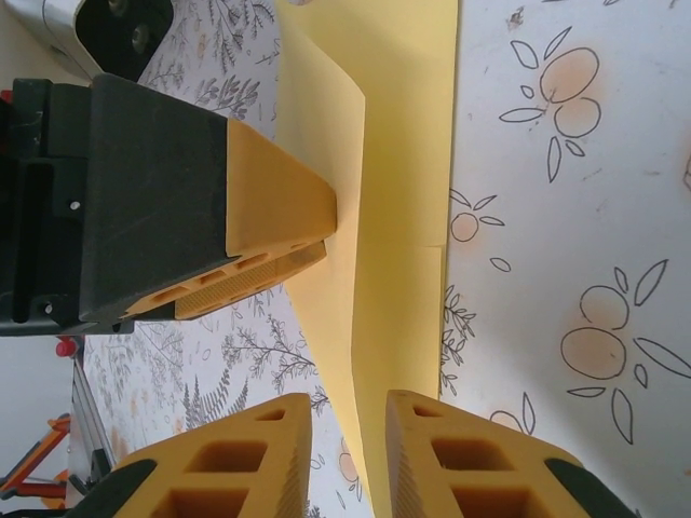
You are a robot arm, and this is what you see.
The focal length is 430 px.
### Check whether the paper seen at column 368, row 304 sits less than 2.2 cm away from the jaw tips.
No.

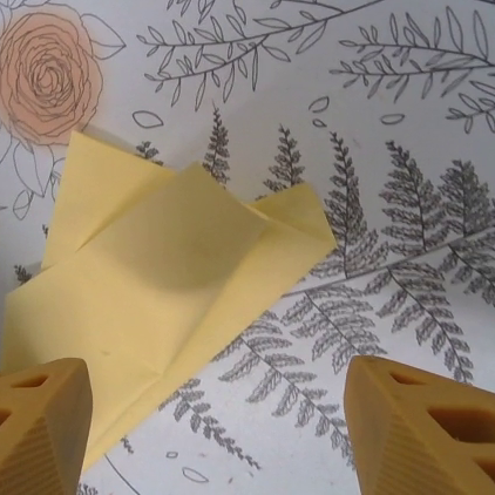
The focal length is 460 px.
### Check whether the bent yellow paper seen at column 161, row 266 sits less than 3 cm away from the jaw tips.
No.

